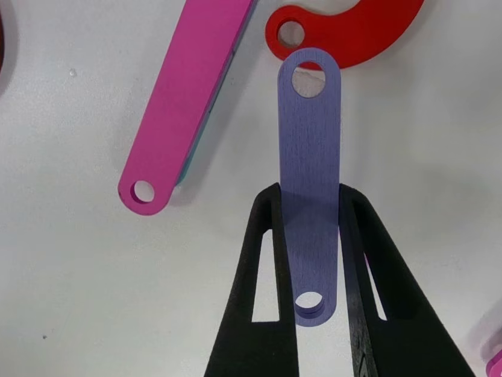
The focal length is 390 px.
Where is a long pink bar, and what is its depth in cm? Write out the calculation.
Position in the image: (213, 19)
Edge pixels: (153, 89), (207, 111)
Span in pixels = √((207 − 153)² + (111 − 89)²) = 58 px
True span ≈ 2.1 cm
Distance = focal length × true span ÷ span in pixels = 390 × 2.1 ÷ 58 = 14.1 cm
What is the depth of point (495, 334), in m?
0.175
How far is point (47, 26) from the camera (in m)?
0.146
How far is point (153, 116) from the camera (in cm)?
14.4
